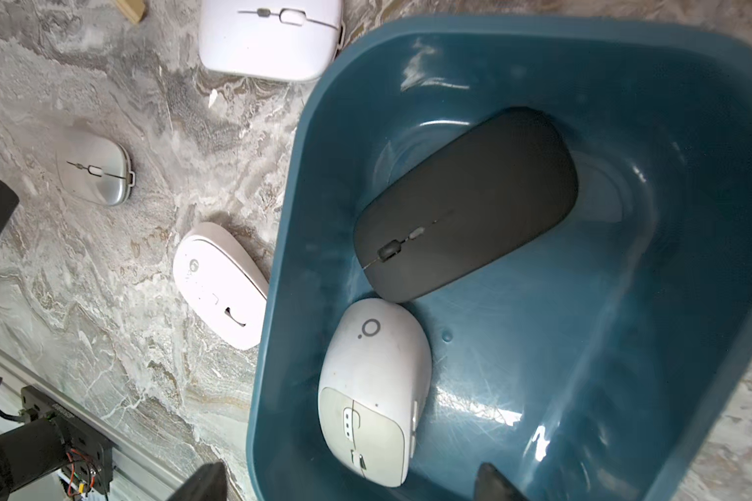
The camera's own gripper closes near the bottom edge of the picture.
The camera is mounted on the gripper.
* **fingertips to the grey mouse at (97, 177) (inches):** 14
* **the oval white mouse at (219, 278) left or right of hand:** left
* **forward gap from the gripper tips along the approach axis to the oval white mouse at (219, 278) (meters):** 0.15
